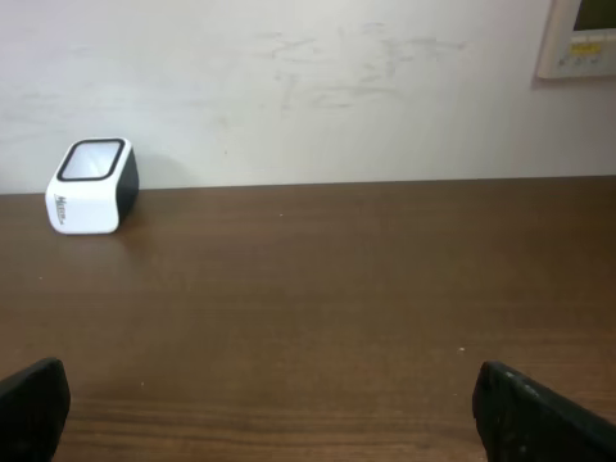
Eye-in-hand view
1. I'd like the distance from the camera to the spot at [417, 374].
Depth: 12.4 inches.
2. With the spot at [268, 349] as zero, what's the depth of the spot at [261, 204]?
The spot at [261, 204] is 9.3 inches farther back.
3. Looking at this photo, is the spot at [475, 247] or the spot at [354, 419] farther from where the picture was taken?
The spot at [475, 247] is deeper.
4. If you stretched a string from the spot at [68, 368] straight to the spot at [268, 349], how long would it be?
~6.3 inches
5. Give an estimate of the distance between the spot at [475, 247] and the spot at [354, 419].
Estimated: 10.5 inches.
